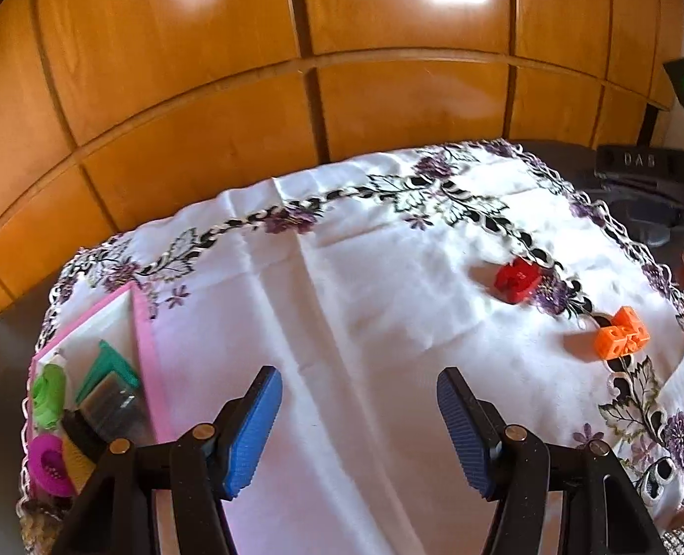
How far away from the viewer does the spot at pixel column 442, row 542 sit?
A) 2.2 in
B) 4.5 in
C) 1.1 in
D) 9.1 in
B) 4.5 in
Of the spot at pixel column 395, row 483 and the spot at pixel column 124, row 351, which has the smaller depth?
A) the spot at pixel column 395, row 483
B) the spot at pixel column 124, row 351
A) the spot at pixel column 395, row 483
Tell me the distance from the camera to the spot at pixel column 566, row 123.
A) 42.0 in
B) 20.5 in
B) 20.5 in
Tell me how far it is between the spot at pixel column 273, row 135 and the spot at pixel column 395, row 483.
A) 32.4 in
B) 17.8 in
B) 17.8 in
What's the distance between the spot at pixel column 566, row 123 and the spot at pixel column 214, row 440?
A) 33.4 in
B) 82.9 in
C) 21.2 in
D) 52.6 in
A) 33.4 in
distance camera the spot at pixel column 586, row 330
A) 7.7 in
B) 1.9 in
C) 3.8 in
A) 7.7 in
